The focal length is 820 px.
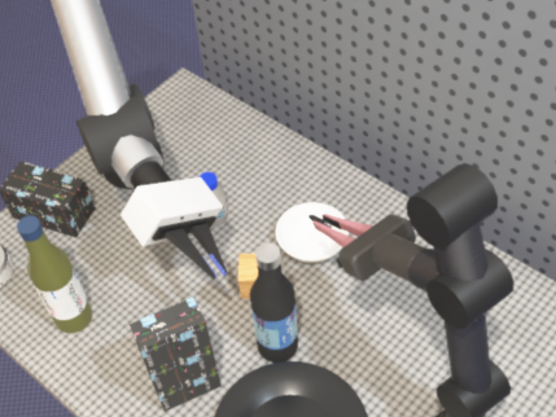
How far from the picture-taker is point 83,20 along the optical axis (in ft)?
3.708

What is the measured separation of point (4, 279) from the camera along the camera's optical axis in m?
1.270

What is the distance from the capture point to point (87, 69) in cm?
112.6

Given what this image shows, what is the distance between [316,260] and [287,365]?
17.6 centimetres

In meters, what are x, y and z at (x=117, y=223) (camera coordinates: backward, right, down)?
(-1.346, -0.266, 0.024)

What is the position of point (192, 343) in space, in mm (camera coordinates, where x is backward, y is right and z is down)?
(-1032, -109, 173)

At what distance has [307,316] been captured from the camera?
1.215 meters

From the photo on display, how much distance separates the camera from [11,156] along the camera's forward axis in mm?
2495

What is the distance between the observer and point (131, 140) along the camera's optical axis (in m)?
1.111

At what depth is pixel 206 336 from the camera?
1034 millimetres

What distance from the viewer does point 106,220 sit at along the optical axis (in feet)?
4.433

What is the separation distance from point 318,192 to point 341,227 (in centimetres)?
33.5
